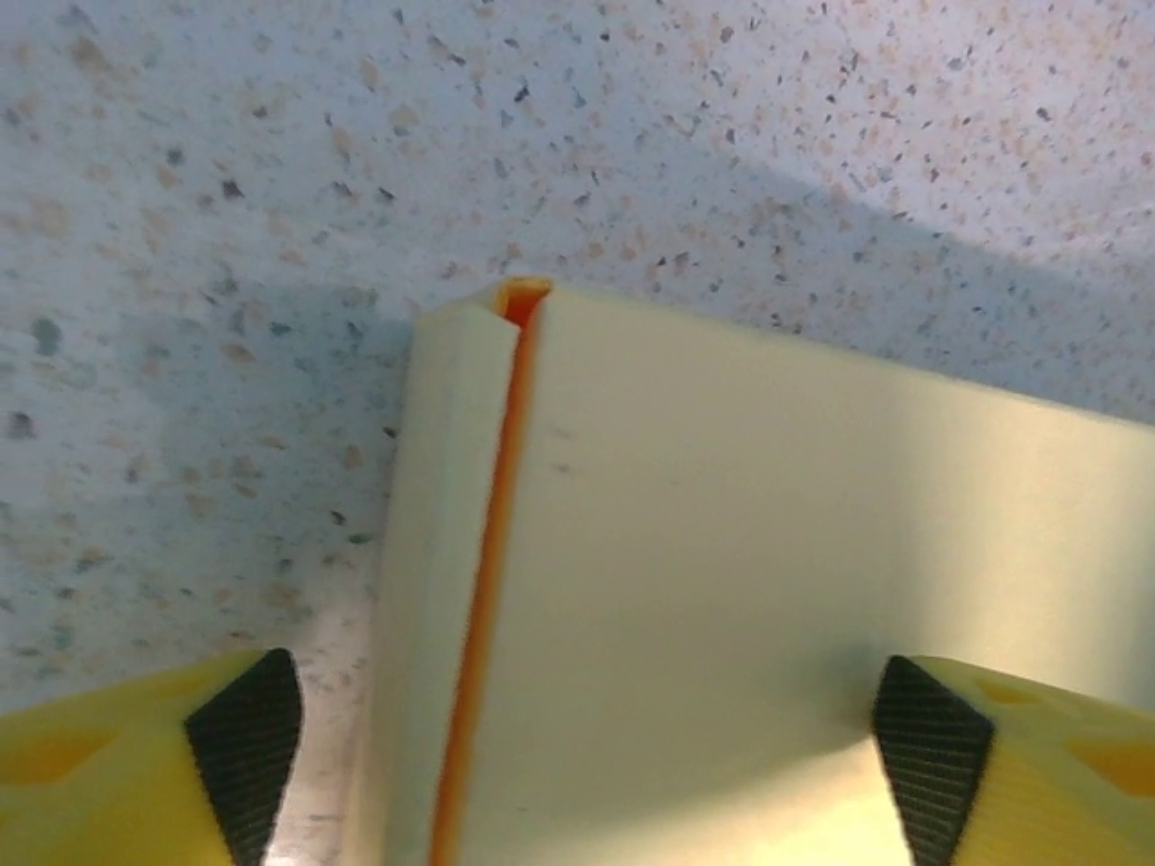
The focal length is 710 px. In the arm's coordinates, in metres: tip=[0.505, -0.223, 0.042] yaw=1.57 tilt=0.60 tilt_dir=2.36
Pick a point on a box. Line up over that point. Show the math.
Box: pixel (722, 578)
Going straight down, the gripper lands at: (587, 690)
Gap right in the picture ≈ 0.011 m
Gap up in the picture ≈ 0.018 m
Picture right, in the arm's axes = (cos(yaw), sin(yaw)) = (cos(1.57), sin(1.57)) = (0.001, 1.000)
Picture up, in the arm's axes = (-sin(yaw), cos(yaw)) = (-1.000, 0.001)
Move = gap right × picture right + gap up × picture up = 0.011 × (0.001, 1.000) + 0.018 × (-1.000, 0.001) = (-0.018, 0.011) m
New position = tip + move = (0.505, -0.223) + (-0.018, 0.011) = (0.487, -0.212) m
Distance to move = √((-0.018)² + 0.011²) = 0.021 m
Lined up already (within 0.02 m)? 0.021 ≥ 0.02, so no
